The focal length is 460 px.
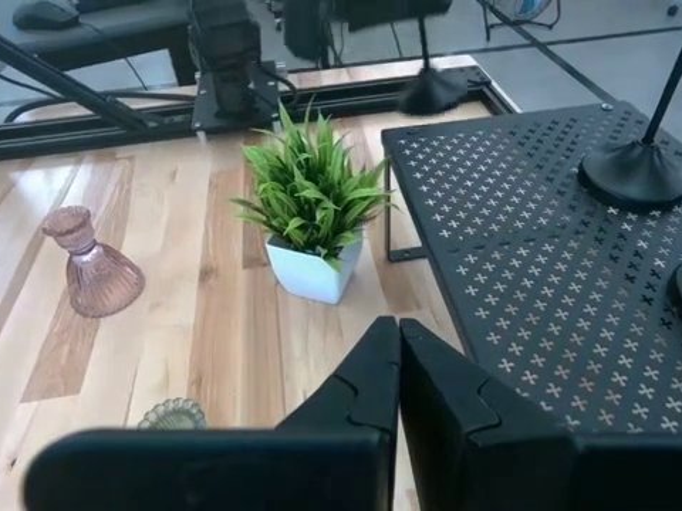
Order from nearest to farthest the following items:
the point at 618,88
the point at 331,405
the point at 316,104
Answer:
the point at 331,405
the point at 316,104
the point at 618,88

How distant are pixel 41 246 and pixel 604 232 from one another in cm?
52.3

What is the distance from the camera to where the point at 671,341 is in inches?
8.42

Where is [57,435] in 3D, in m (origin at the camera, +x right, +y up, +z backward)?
(-0.207, -0.131, -0.340)

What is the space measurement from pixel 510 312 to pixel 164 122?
55.5cm

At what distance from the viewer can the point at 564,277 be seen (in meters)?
0.246

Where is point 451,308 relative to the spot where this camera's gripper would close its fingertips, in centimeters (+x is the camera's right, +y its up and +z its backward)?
(4.4, -0.9, -13.1)

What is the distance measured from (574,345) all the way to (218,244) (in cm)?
35.7

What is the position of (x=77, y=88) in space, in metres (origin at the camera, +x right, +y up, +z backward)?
(-0.328, 0.208, -0.580)

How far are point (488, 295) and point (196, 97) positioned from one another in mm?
558

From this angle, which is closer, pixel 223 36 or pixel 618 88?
pixel 223 36

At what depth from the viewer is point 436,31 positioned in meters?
2.748

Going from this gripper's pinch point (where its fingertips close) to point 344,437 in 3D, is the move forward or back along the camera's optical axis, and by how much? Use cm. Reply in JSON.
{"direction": "back", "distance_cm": 7.4}

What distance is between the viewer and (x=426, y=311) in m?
0.402

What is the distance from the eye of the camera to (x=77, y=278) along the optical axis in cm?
41.3

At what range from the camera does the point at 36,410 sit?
355 mm

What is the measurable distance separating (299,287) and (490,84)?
454 millimetres

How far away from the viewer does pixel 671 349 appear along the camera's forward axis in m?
0.211

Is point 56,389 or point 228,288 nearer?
point 56,389

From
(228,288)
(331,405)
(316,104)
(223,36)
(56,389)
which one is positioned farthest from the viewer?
(316,104)

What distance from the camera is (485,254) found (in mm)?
261

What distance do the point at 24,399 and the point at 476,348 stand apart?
349mm

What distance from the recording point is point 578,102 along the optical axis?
2095 mm

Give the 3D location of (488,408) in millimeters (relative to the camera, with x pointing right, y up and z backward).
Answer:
(20, -21, -62)

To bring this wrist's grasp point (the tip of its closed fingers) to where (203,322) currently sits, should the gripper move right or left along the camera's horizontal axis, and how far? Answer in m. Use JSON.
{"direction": "left", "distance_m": 0.133}

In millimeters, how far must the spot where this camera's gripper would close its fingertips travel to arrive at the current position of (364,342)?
23

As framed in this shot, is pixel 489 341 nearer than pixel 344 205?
Yes
